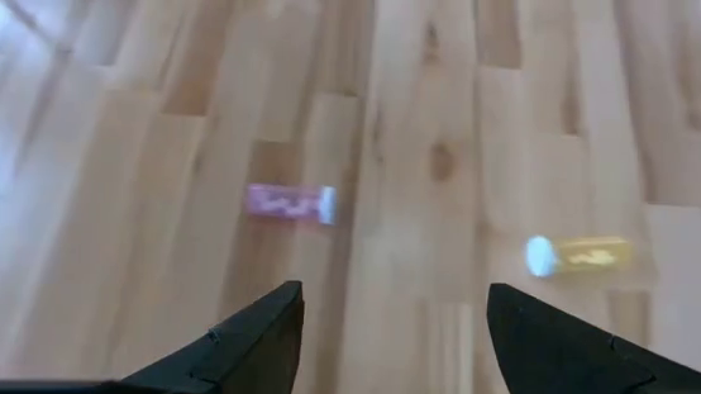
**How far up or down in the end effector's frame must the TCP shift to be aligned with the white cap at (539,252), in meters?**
Down by 0.056 meters

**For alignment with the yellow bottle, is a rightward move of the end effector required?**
Yes

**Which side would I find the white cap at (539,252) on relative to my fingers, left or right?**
Right

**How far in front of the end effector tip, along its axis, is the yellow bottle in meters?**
Around 0.179 meters

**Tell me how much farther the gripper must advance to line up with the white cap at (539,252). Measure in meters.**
Around 0.166 meters

